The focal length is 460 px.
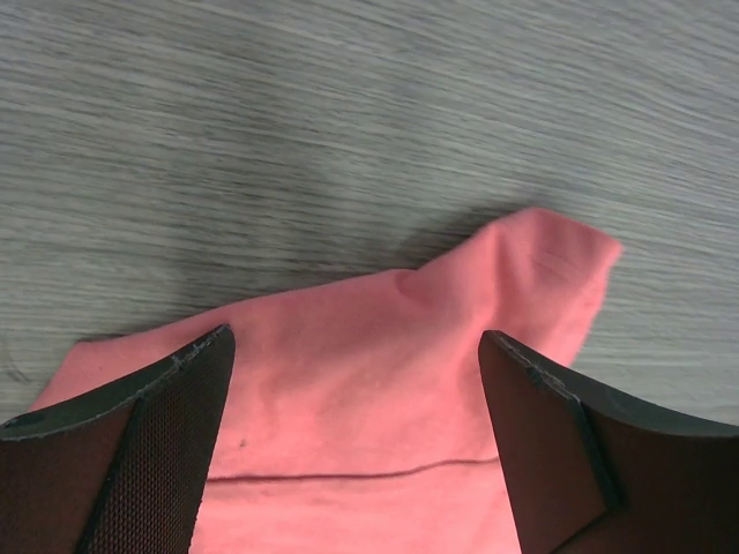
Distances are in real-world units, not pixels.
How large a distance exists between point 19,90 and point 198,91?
1.75 inches

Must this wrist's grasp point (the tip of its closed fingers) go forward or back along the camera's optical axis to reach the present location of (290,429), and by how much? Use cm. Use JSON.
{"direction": "forward", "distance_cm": 2.0}

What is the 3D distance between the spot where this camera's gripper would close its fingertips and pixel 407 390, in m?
0.041

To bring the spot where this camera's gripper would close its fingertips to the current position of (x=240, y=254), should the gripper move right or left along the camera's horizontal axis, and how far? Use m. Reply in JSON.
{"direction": "left", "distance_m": 0.039}

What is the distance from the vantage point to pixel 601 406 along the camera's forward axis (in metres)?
0.080

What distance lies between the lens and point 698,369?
0.804 feet

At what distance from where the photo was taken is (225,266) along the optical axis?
148 millimetres

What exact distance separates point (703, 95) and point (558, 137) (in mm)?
74

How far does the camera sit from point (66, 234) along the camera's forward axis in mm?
131

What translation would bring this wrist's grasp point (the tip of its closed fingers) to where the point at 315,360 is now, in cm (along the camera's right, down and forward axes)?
(-1.6, 1.1, 1.3)

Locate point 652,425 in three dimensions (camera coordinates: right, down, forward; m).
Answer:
(0.042, 0.022, 0.066)

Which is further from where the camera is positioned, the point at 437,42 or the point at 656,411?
the point at 437,42

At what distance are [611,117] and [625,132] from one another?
1.0 cm

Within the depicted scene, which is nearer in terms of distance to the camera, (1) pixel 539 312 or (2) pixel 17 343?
(2) pixel 17 343

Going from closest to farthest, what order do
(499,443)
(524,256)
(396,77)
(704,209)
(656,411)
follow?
(656,411)
(499,443)
(396,77)
(524,256)
(704,209)

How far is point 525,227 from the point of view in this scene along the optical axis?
0.173m

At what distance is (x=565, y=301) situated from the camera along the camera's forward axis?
0.179 meters

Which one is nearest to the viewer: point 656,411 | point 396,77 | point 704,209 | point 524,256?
point 656,411

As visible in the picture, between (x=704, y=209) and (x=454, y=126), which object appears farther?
(x=704, y=209)

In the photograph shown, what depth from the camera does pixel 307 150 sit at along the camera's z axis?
145 mm

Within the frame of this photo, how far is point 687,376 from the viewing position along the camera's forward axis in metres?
0.244

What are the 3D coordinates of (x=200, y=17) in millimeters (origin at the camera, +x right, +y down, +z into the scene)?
(-48, -73, 125)

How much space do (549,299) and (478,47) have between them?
96mm

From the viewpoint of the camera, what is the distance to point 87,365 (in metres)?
0.141

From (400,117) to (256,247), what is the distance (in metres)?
0.065

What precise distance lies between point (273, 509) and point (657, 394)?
20.4 cm

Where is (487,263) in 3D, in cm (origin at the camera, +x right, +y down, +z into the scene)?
(4.4, -0.6, 17.2)
